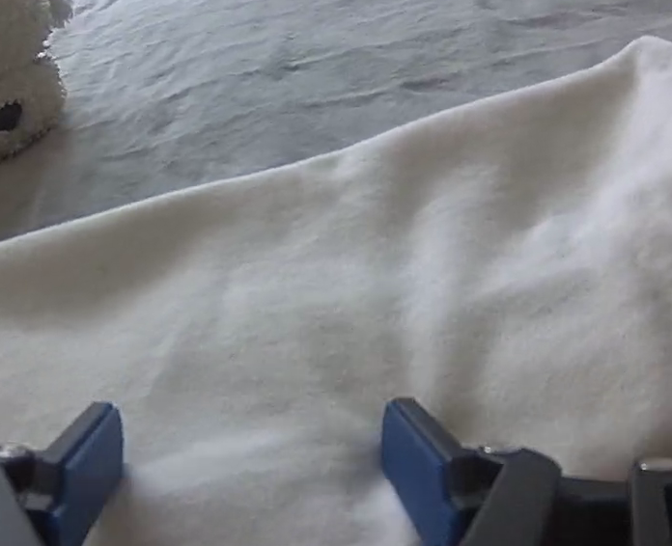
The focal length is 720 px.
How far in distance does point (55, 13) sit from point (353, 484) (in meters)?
0.395

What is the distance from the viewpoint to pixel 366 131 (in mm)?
326

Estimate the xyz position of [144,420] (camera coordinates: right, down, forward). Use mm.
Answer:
(-44, 34, 160)

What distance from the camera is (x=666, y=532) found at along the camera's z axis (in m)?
0.076

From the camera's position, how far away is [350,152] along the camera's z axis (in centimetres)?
24.5

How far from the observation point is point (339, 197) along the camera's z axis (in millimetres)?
222

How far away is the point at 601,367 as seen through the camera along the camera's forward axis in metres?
0.161

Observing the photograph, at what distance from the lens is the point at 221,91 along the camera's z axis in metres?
0.388

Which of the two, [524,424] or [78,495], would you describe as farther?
[524,424]

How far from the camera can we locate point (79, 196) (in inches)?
12.28

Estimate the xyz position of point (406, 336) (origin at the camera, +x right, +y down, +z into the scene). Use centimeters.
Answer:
(1.7, 1.5, 17.5)

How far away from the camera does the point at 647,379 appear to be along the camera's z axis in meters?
0.156

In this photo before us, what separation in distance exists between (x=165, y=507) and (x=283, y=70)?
310 millimetres

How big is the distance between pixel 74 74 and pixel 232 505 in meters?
0.418

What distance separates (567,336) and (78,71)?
1.387 ft

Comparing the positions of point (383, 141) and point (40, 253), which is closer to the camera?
point (40, 253)

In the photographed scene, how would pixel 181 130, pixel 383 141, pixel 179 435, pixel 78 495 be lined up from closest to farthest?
1. pixel 78 495
2. pixel 179 435
3. pixel 383 141
4. pixel 181 130

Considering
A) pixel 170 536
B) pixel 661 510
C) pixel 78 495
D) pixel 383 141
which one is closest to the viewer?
pixel 661 510

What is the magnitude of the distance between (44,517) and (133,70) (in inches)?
16.15

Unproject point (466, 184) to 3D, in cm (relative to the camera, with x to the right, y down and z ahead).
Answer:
(4.1, -2.7, 22.1)

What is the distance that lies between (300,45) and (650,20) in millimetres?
225

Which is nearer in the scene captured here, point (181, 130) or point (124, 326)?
point (124, 326)

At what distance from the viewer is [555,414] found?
154 mm
